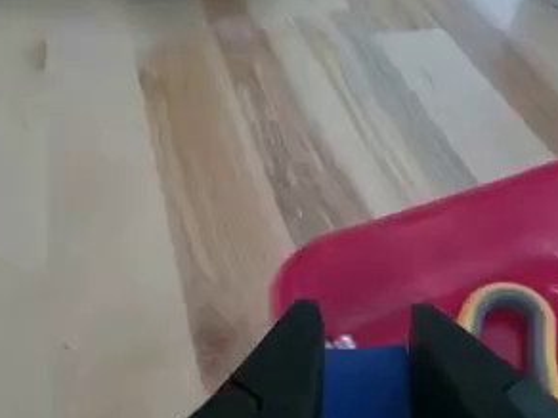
<question>Roughly how far is the surface at (54, 203) from the surface at (23, 279) in the actual scene in m? Just the number.</question>
<answer>0.038</answer>
<question>Give me the depth of the surface at (539, 71). In m, please. Just the number.</question>
<answer>0.338</answer>
<question>i need the depth for the surface at (356, 86)
In m, please. Just the number.</question>
<answer>0.316</answer>
<question>Give an estimate of the distance between the surface at (432, 296) and the surface at (16, 25). In m, please. Just the number.</question>
<answer>0.266</answer>
<question>What's the distance from my viewpoint to the surface at (16, 25) in m? Just the number.</question>
<answer>0.340</answer>
<question>Could you estimate how far the surface at (432, 296) is from the camera in m? Just the number.</question>
<answer>0.219</answer>
<question>The surface at (356, 86) to the surface at (507, 6), how far in m? Just the number.</question>
<answer>0.146</answer>
